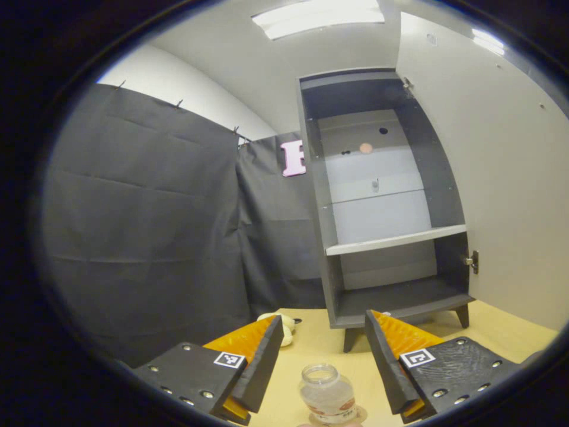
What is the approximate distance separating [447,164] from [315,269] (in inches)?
34.29

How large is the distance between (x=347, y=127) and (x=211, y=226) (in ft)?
3.12

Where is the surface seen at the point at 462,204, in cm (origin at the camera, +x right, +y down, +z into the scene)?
(42.0, -2.8, 30.3)

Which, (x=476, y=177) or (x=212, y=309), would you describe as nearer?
(x=476, y=177)

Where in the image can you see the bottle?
(327,400)

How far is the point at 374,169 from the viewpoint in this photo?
25.93 inches

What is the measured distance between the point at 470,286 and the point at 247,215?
3.872ft

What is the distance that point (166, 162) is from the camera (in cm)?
91.1

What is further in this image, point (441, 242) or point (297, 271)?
point (297, 271)

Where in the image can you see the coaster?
[361, 412]

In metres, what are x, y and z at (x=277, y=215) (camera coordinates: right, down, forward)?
(-0.046, 0.014, 1.149)

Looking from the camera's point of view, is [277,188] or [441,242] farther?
[277,188]

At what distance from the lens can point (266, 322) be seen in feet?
0.43

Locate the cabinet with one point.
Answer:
[383,237]

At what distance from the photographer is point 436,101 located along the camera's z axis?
275mm

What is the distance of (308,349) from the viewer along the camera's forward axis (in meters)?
0.47

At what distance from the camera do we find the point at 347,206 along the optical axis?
2.241ft

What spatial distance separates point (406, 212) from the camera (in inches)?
23.38

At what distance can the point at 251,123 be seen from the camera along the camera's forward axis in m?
2.33

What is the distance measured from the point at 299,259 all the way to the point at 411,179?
75.1 cm
